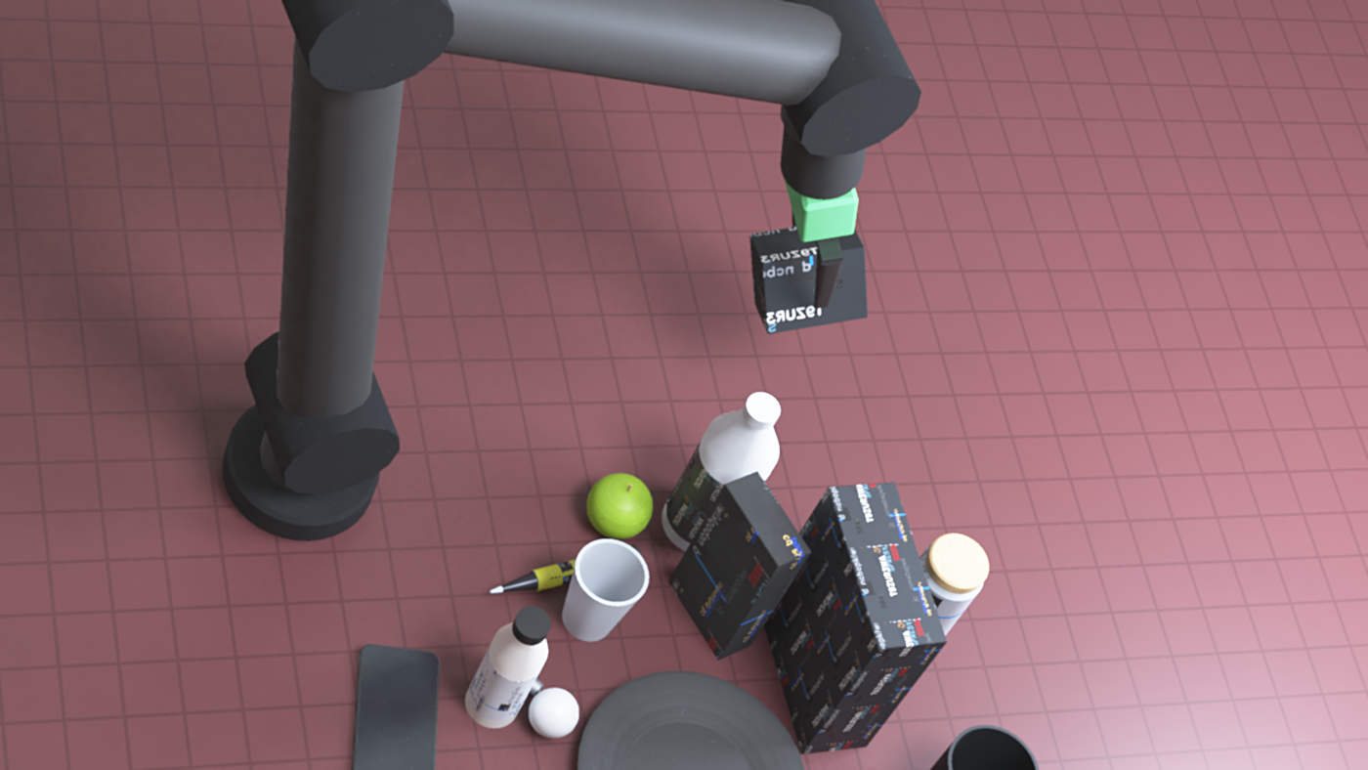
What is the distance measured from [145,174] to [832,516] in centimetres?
73.7

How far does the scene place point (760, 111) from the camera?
288.7cm

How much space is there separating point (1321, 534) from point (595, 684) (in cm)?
79.2

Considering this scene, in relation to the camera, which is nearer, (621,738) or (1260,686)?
(621,738)

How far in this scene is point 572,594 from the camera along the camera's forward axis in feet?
8.021

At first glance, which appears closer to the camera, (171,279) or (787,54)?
(787,54)

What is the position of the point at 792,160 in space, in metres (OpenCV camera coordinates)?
(0.090, -0.186, 2.335)

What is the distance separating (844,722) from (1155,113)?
0.921 m

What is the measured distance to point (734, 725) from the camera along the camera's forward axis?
247.2cm

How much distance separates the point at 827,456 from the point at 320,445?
552mm

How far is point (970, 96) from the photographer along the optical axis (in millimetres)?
2984

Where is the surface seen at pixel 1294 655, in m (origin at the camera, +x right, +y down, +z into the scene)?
(0.586, 0.260, 2.703)

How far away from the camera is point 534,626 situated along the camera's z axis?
2.304 meters

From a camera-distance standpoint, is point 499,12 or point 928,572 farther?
point 928,572

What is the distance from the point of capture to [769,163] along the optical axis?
112.28 inches

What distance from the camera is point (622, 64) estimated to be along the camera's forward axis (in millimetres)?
2054

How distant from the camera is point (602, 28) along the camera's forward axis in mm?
2020
